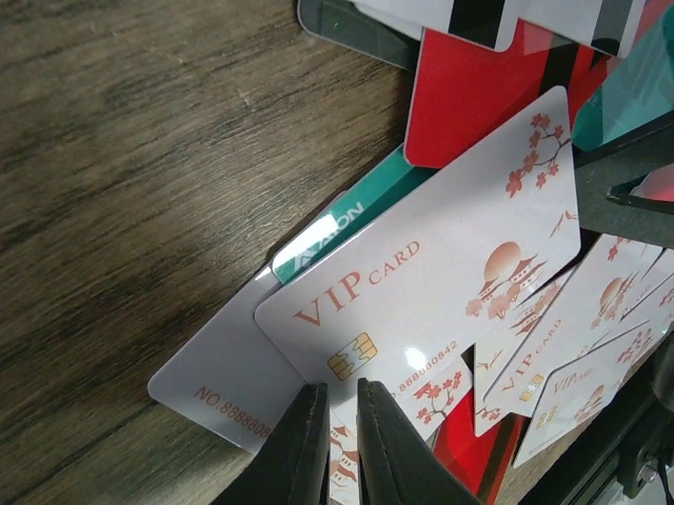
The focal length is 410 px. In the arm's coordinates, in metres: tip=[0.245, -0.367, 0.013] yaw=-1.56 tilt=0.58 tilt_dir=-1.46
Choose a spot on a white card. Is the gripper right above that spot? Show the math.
White card: at (583, 386)
Where the gripper would land: (335, 397)
Error right in the image ≈ 0.128 m
Error up in the image ≈ -0.054 m (as if seen from straight overhead; perspective puts the point's pixel above the landing spot)
Image right, in the arm's axes = (cos(yaw), sin(yaw)) = (cos(-1.56), sin(-1.56)) = (0.011, -1.000)
Image up, in the arm's axes = (-sin(yaw), cos(yaw)) = (1.000, 0.011)
Move = error right · image right + error up · image up = 0.128 · (0.011, -1.000) + (-0.054) · (1.000, 0.011) = (-0.053, -0.129) m
New position = tip + move = (0.245, -0.367) + (-0.053, -0.129) = (0.192, -0.496) m
Distance to move = √((-0.053)² + (-0.129)²) = 0.139 m
Lined up (within 0.02 m)? 0.139 ≥ 0.02, so no
